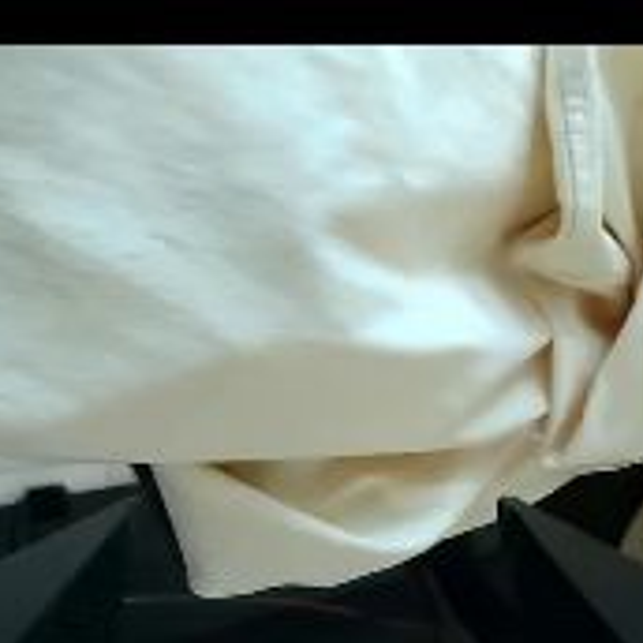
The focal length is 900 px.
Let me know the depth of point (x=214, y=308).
21.8 centimeters
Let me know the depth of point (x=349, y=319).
23.2 centimeters
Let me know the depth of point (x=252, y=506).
25.1 centimeters
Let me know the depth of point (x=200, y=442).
23.5 centimeters
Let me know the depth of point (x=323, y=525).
25.6 centimeters
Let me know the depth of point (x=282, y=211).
22.3 centimeters
